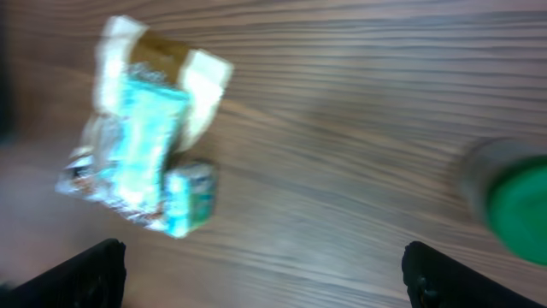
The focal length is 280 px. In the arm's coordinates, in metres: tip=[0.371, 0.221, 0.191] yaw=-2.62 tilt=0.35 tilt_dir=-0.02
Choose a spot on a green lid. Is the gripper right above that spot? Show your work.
Green lid: at (517, 200)
Spot straight below the gripper: (331, 141)
Gap right in the image ≈ 0.119 m
Gap up in the image ≈ -0.011 m
Image right, in the arm's axes = (cos(yaw), sin(yaw)) = (cos(-2.62), sin(-2.62)) = (-0.867, -0.498)
Image up, in the arm's axes = (-sin(yaw), cos(yaw)) = (0.498, -0.867)
Move = gap right × image right + gap up × image up = 0.119 × (-0.867, -0.498) + (-0.011) × (0.498, -0.867) = (-0.109, -0.050) m
New position = tip + move = (0.371, 0.221) + (-0.109, -0.050) = (0.262, 0.171) m
Distance to move = √((-0.109)² + (-0.050)²) = 0.120 m
Lined up (within 0.02 m)? 0.120 ≥ 0.02, so no
